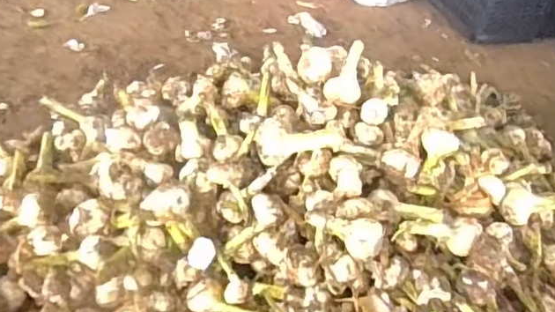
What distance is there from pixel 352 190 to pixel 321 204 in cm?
6.1

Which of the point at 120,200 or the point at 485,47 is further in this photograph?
the point at 485,47

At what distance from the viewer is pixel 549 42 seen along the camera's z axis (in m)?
1.644

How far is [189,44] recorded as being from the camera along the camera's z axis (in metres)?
1.467

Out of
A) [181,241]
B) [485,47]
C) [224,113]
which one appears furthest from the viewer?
[485,47]

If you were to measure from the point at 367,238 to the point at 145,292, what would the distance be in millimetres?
325

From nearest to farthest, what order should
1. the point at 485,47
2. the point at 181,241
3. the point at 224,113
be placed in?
the point at 181,241
the point at 224,113
the point at 485,47

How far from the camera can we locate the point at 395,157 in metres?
0.839

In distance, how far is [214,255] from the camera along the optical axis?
0.802 metres

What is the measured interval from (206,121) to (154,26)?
2.356ft

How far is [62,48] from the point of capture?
1407 mm

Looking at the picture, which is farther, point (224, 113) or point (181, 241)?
point (224, 113)

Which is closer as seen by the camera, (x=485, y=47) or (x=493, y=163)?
(x=493, y=163)

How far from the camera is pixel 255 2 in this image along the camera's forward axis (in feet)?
5.532

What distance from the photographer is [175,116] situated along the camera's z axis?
87.6cm

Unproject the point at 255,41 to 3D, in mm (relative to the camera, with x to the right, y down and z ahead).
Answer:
(-60, -324, 1506)

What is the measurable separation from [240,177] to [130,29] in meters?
0.854

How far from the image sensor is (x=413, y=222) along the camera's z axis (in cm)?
76.0

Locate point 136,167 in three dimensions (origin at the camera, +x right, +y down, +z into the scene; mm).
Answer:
(-219, 16, 867)

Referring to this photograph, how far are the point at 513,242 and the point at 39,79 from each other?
109.5 centimetres

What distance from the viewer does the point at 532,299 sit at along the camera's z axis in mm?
778

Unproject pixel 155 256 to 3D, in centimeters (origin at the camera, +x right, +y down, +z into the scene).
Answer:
(-17.9, 14.6, 83.0)

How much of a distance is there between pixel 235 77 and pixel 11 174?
407mm
